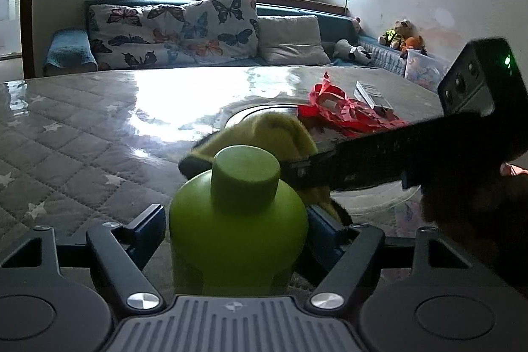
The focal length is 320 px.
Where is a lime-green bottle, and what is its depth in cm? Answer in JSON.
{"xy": [238, 226], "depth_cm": 11.2}
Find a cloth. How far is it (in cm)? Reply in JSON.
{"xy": [268, 132], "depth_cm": 19.4}
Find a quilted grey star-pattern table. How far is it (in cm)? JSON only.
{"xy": [43, 141], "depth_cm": 33.1}
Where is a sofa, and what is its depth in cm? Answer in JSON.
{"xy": [192, 35], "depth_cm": 184.0}
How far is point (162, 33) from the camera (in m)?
1.752
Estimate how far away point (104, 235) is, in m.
0.093
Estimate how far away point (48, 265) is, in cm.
6.7
